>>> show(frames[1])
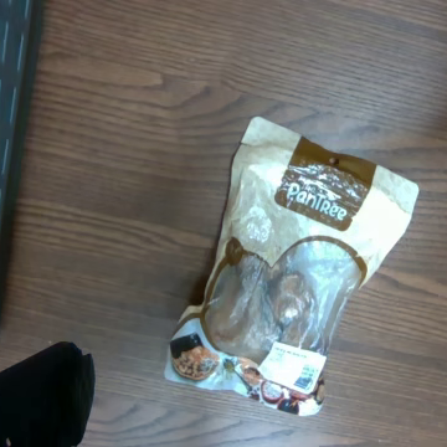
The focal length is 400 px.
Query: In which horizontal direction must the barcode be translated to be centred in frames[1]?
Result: left
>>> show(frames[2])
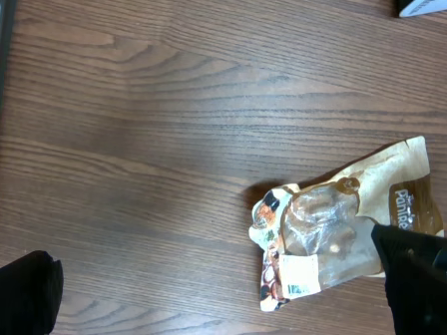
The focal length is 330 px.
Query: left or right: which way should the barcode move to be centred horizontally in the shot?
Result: left
